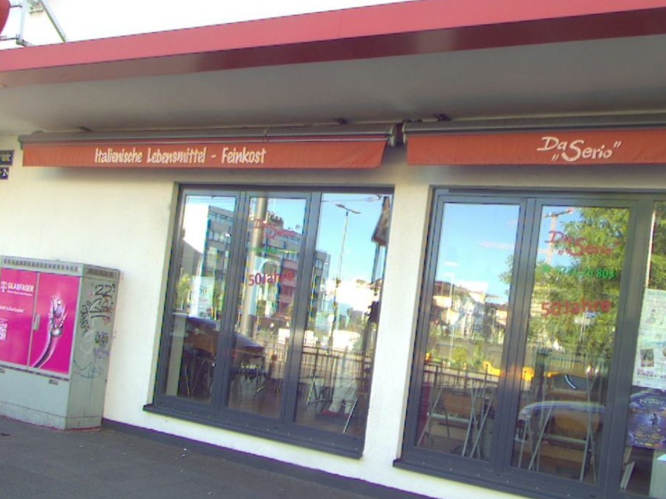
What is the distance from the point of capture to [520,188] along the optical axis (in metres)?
6.08

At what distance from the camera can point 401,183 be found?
6652mm

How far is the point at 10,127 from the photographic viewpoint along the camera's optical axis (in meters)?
9.33

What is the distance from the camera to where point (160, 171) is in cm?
812

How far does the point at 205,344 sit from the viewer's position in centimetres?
929

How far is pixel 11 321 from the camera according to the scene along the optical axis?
836 cm

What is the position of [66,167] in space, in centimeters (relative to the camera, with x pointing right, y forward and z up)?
(-295, 846, 86)

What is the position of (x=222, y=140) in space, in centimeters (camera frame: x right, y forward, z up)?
(-106, 729, 99)

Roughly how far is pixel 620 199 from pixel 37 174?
6.87 metres

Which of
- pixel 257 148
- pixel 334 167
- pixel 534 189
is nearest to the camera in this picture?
pixel 534 189

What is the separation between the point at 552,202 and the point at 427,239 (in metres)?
1.11

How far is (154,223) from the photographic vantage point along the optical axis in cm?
814

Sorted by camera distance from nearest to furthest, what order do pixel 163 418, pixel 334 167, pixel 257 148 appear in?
pixel 334 167 < pixel 257 148 < pixel 163 418

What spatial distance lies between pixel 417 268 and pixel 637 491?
8.58 feet

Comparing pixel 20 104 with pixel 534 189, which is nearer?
pixel 534 189

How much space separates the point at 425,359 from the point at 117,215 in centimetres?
409

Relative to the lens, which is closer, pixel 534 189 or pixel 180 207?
pixel 534 189

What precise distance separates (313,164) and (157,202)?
2.29m

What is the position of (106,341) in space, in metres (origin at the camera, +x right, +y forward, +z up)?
(-2.48, 8.12, -0.97)

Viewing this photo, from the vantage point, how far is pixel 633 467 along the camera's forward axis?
581cm

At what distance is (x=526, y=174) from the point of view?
19.9 ft

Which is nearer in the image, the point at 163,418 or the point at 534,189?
the point at 534,189

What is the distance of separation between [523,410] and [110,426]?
4.53 meters
